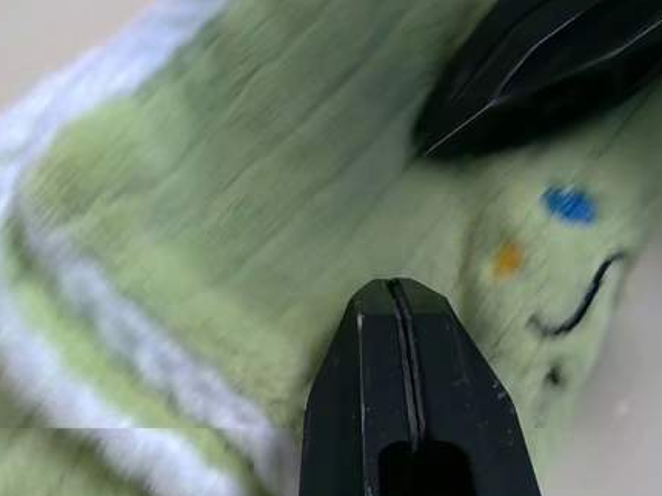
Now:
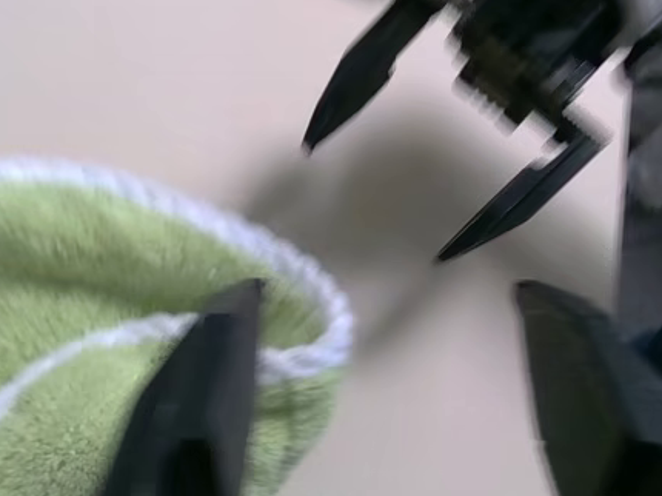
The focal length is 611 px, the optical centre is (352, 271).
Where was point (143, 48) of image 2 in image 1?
out of view
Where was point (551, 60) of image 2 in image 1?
moved
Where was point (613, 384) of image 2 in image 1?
on the gripper
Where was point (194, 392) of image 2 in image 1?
on the gripper
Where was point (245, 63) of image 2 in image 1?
out of view
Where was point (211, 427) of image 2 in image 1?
on the gripper
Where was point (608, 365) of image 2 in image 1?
on the gripper
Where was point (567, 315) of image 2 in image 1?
on the gripper
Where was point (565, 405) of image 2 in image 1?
on the gripper
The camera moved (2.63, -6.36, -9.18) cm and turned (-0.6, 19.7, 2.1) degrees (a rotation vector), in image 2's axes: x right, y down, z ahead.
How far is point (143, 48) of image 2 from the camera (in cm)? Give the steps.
In image 1: out of view, so can't triangulate
Depth ≈ 30.0 cm
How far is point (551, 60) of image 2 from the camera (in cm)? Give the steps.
In image 1: it moved, so can't triangulate
Depth ≈ 20.6 cm
